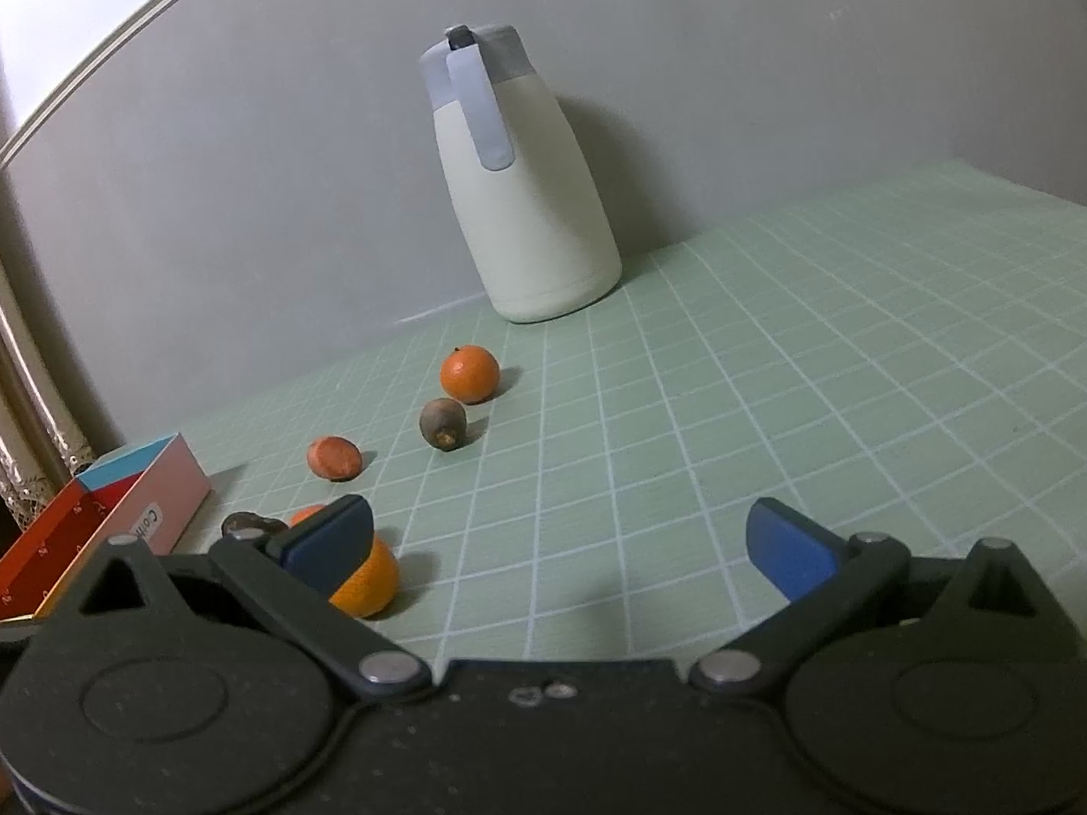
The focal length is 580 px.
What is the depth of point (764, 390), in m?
0.289
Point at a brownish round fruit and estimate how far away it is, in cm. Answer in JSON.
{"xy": [333, 459], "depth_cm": 35.6}
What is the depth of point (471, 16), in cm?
52.1
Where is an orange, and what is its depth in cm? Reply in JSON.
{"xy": [470, 372], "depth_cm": 39.0}
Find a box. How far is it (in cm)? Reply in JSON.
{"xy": [147, 490], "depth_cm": 34.2}
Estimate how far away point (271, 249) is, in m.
0.625
